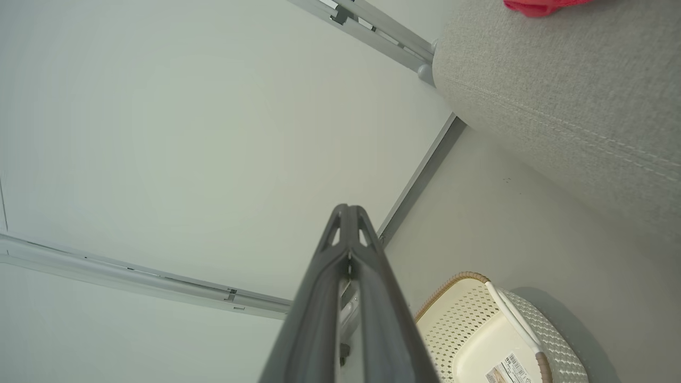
Operator: what is distance of the basket at <478, 330> to the camera
Robot: Maybe 53.9 centimetres.
Operator: I want to know how far point <90, 342> is from the camera.
Robot: Estimated at 78.0 centimetres.
Operator: Give me the range from the camera to point <248, 222>.
Robot: Around 89.8 centimetres.
